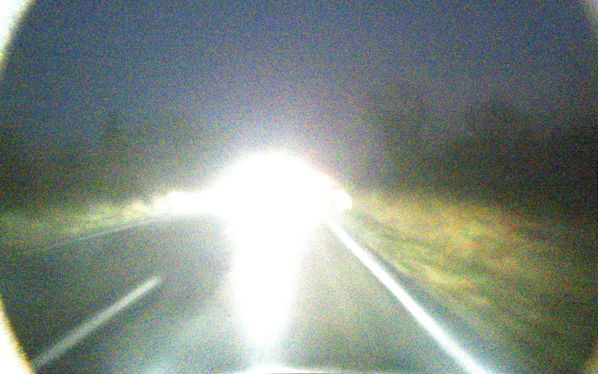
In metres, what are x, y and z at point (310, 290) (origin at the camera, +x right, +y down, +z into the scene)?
(0.10, 1.48, 7.29)

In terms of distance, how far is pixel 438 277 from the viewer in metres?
8.32

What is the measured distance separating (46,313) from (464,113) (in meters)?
16.4

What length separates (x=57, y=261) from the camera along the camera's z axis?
9.78 metres

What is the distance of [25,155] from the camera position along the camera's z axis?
17917 mm

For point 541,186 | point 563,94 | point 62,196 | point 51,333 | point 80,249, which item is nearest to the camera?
point 51,333

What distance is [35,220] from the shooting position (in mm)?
18761

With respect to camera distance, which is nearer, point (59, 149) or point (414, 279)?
point (414, 279)

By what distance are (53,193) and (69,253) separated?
9.93 metres

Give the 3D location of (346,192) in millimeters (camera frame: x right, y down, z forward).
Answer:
(2456, 478, 28806)

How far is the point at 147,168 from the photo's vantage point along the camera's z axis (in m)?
32.7

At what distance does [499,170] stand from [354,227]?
658 cm

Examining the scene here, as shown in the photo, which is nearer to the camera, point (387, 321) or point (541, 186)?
point (387, 321)

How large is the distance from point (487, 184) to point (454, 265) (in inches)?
164

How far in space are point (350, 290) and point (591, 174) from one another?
5.33 meters

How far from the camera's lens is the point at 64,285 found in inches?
294

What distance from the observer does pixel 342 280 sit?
814 cm

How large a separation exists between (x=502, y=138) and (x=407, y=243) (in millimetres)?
3635

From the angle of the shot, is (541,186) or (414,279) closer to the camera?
(414,279)

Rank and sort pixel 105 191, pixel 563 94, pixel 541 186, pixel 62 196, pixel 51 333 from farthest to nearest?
1. pixel 105 191
2. pixel 62 196
3. pixel 541 186
4. pixel 563 94
5. pixel 51 333

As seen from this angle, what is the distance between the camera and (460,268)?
9.79 metres

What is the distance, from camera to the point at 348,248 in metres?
12.3

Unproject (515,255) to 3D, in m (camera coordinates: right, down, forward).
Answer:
(4.45, 1.44, 10.59)
